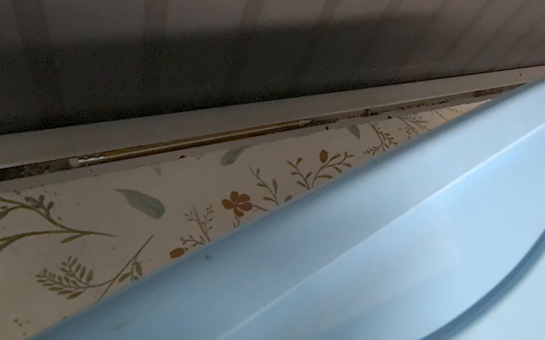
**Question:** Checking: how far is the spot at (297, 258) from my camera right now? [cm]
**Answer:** 12.4cm

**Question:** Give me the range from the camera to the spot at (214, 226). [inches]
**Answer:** 12.4in

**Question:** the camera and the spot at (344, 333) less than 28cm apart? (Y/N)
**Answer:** Y

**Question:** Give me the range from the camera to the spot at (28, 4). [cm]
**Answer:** 25.4cm

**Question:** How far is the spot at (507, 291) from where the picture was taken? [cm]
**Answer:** 13.8cm

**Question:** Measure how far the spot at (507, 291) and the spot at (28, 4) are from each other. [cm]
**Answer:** 25.7cm

